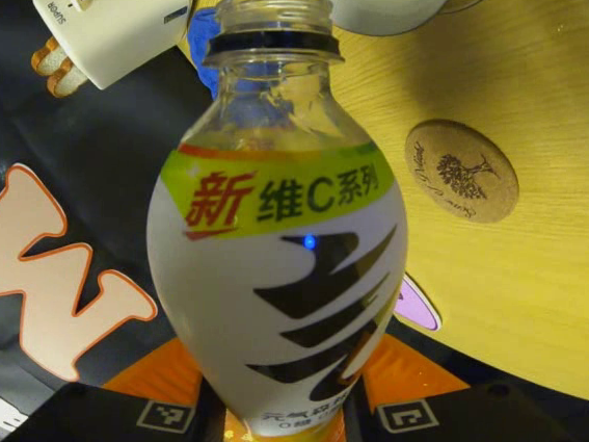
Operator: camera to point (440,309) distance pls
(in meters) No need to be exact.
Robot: About 0.54 meters
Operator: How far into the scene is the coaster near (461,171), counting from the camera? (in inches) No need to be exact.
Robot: About 9 inches
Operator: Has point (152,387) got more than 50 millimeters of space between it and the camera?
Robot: Yes
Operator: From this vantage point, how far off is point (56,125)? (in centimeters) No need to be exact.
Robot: About 47 centimeters
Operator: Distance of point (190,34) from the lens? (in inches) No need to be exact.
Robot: About 13 inches
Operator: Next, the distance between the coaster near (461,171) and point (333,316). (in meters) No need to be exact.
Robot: About 0.22 meters
